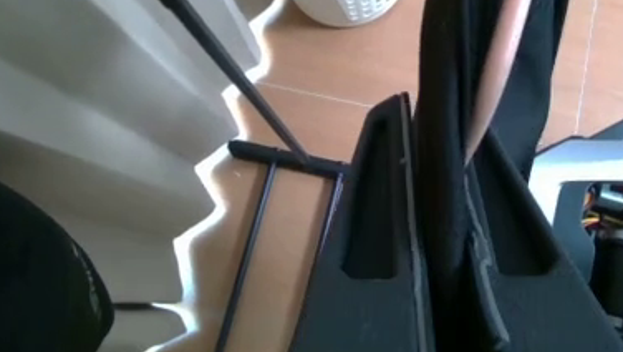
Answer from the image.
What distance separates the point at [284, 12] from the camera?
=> Roughly 1.505 metres from the viewpoint.
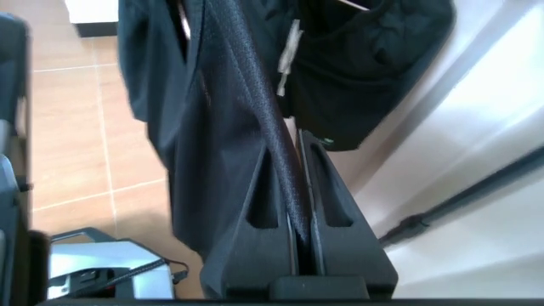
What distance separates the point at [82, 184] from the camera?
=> Roughly 1.170 metres from the viewpoint.
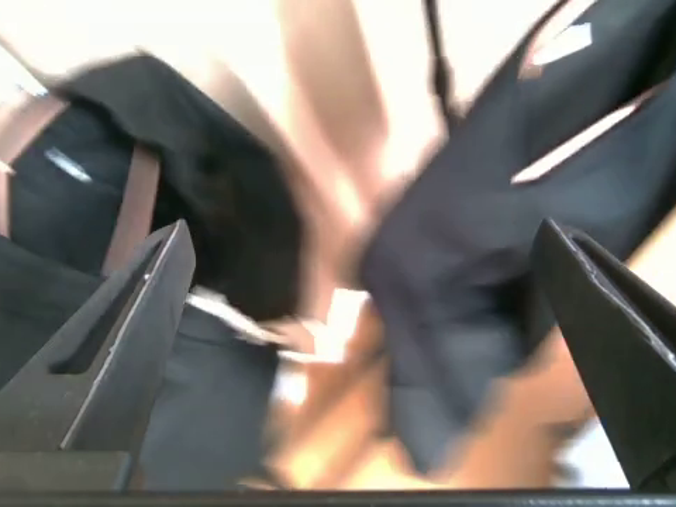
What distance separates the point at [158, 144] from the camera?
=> Roughly 0.442 metres from the viewpoint.
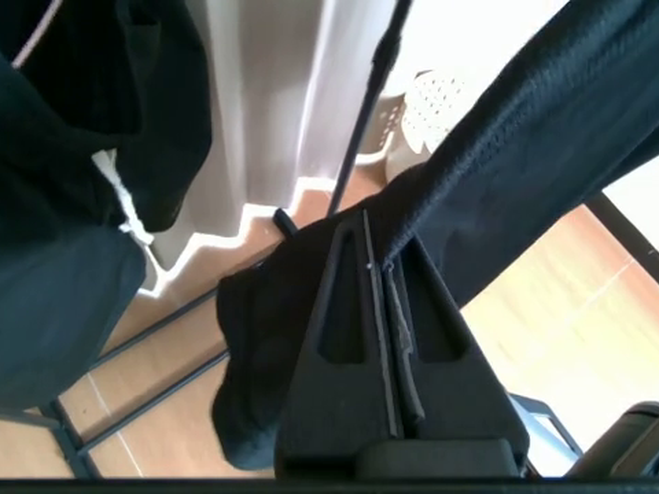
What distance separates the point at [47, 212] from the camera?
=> Roughly 0.310 metres from the viewpoint.
